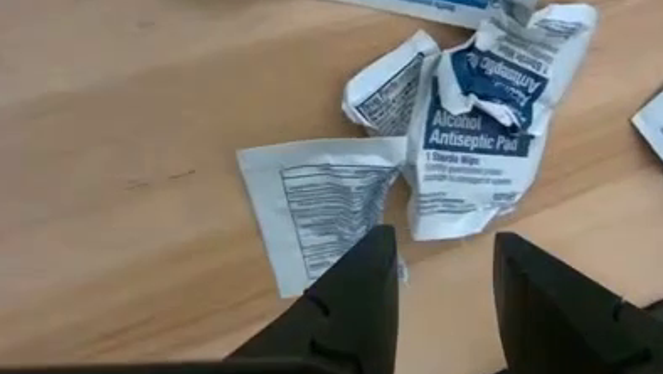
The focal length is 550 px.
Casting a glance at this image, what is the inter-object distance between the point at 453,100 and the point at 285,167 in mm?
49

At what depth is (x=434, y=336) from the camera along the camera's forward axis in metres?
0.189

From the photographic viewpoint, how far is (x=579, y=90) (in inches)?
6.14

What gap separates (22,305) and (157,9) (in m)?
0.080

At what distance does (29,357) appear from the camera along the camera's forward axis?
0.151 m

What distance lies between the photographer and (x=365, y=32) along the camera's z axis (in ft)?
0.437

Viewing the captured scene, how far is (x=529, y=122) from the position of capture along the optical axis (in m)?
0.150

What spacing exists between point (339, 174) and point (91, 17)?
0.066 m

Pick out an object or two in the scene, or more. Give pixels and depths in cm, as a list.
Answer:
- crumpled antiseptic pad packet (490, 122): 15.0 cm
- white packet (310, 203): 14.9 cm

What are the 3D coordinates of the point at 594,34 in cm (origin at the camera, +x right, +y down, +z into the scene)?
(7.7, -4.4, 14.9)

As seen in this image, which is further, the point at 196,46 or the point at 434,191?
the point at 434,191

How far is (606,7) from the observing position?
14.6 cm

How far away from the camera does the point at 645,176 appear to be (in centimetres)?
17.9

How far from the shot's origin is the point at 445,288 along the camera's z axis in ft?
0.592

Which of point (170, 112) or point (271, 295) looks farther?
point (271, 295)

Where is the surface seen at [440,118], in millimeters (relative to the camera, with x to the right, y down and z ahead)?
(30, -19, 147)

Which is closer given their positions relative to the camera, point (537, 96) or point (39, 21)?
point (39, 21)

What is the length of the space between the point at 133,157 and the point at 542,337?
0.328ft
